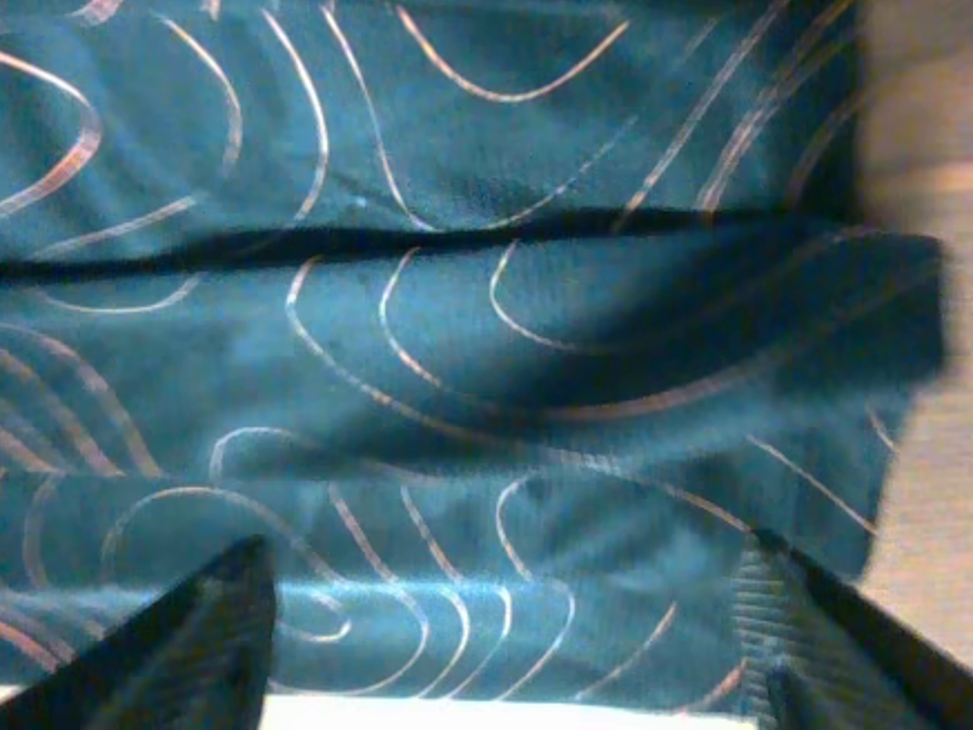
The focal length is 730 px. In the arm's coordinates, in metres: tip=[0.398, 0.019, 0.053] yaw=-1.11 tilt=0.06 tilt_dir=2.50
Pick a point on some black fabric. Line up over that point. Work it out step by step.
Black fabric: pixel (332, 221)
Where the gripper would land: (519, 357)
Gap right in the image ≈ -0.037 m
Gap up in the image ≈ 0.029 m
Image right, in the arm's axes = (cos(yaw), sin(yaw)) = (cos(-1.11), sin(-1.11)) = (0.445, -0.896)
Image up, in the arm's axes = (-sin(yaw), cos(yaw)) = (0.896, 0.445)
Move = gap right * image right + gap up * image up = -0.037 * (0.445, -0.896) + 0.029 * (0.896, 0.445) = (0.010, 0.046) m
Goal = tip + move = (0.398, 0.019) + (0.010, 0.046) = (0.408, 0.065) m
Length of the move = sqrt(0.010^2 + 0.046^2) = 0.047 m
Lined up already (within 0.02 m)? 0.047 >= 0.02, so no
